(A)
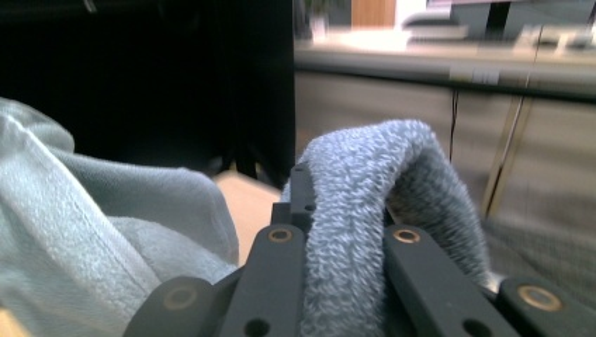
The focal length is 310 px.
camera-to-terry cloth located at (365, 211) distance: 8 centimetres
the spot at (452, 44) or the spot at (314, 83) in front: the spot at (452, 44)
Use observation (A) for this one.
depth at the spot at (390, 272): 7 centimetres
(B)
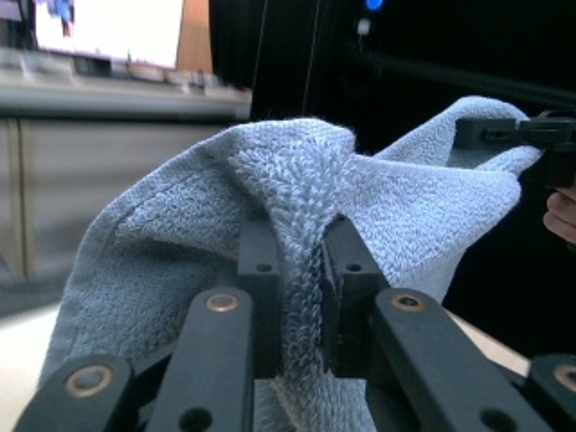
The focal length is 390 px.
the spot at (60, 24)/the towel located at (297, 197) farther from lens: the spot at (60, 24)
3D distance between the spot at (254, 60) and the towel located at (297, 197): 154 centimetres
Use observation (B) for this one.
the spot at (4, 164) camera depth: 121 centimetres
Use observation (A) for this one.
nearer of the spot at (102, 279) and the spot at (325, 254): the spot at (325, 254)
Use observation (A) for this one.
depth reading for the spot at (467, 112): 128 centimetres
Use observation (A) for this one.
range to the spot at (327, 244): 8 centimetres
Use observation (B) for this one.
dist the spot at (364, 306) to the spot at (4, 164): 149 centimetres
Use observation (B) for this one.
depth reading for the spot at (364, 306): 8 centimetres
